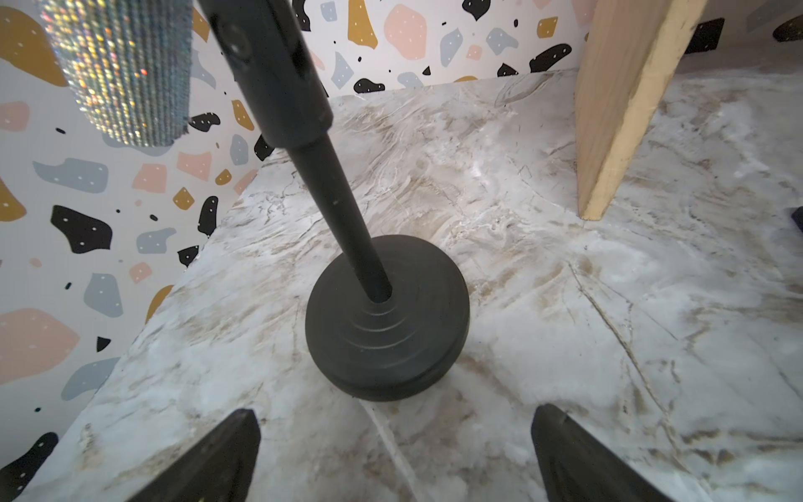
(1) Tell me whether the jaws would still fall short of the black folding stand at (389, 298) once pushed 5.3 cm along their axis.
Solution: yes
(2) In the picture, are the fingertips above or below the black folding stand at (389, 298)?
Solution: below
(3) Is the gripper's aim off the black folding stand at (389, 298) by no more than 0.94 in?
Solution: yes
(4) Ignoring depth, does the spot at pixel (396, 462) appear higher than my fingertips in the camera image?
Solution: no
